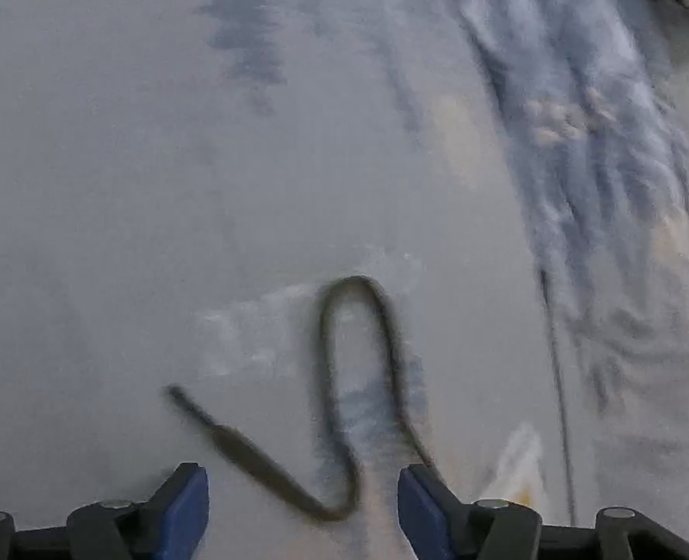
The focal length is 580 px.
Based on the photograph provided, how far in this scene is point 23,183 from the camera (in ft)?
0.400

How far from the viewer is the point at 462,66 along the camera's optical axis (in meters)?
0.486

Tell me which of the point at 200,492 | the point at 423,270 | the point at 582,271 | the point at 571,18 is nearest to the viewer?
the point at 200,492

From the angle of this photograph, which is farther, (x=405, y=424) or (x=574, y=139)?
(x=574, y=139)

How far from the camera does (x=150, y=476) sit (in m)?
0.138

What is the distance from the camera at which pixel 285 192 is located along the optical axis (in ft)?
0.706

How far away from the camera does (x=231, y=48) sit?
203mm

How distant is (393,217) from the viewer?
0.294 metres

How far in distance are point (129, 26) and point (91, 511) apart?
0.464 ft

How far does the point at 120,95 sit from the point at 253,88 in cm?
6.7

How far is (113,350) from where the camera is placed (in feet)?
0.449

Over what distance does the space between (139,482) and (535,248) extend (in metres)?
0.515

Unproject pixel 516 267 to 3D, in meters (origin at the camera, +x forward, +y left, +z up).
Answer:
(0.499, -0.152, 0.013)

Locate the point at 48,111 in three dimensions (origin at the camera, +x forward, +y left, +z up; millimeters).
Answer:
(131, 75, 45)

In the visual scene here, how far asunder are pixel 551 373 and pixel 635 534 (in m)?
0.515

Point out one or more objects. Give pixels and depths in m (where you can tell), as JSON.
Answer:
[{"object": "bed sheet", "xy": [1, 299], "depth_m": 0.112}, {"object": "loose lace", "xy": [335, 414]}]

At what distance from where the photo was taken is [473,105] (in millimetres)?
489

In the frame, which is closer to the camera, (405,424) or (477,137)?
(405,424)
